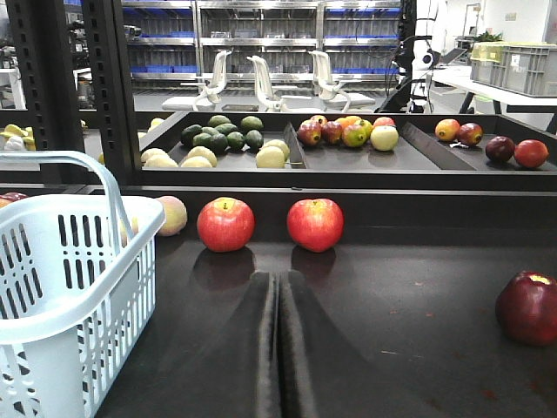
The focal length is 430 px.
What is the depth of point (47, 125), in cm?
83.4
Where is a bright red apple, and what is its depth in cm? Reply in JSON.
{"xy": [225, 224], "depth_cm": 69.9}
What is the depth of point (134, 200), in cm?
55.2
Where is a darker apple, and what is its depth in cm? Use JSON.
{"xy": [527, 306], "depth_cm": 49.3}
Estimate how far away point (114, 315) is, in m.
0.43
